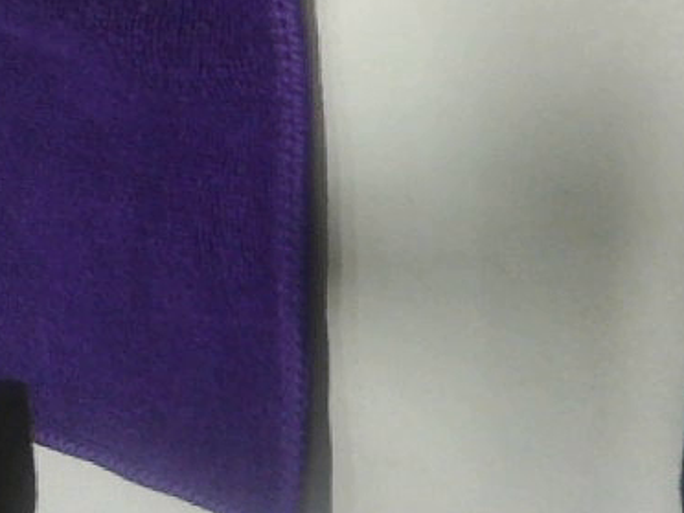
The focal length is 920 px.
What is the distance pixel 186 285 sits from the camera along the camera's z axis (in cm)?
15.7

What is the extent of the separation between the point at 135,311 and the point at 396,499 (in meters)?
0.06

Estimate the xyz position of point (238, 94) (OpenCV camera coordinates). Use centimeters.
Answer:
(-1.6, -2.4, 13.7)

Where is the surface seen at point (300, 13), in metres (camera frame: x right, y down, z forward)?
(-0.006, -0.034, 0.129)

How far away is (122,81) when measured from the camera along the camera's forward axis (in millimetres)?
149

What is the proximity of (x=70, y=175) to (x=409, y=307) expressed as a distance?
68 mm

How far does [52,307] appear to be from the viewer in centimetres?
17.9

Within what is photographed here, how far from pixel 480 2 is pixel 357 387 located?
64 millimetres

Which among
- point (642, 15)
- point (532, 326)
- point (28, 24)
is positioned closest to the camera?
point (642, 15)

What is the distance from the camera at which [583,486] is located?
132 mm

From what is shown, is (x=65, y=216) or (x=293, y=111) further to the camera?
(x=65, y=216)

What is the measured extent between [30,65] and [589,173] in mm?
99

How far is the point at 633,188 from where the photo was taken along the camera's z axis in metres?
0.11

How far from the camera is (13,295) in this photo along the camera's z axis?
0.18m

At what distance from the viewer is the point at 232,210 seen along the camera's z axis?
0.478 ft

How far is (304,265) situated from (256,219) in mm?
10

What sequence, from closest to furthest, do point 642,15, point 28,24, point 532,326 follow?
point 642,15 < point 532,326 < point 28,24

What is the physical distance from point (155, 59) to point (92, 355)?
0.206ft

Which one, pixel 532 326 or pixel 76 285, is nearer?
pixel 532 326

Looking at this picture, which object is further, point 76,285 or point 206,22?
point 76,285

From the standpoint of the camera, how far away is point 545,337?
0.415ft

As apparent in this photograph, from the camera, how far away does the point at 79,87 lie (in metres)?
0.15

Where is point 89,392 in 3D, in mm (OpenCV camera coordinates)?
(-49, 26, 182)
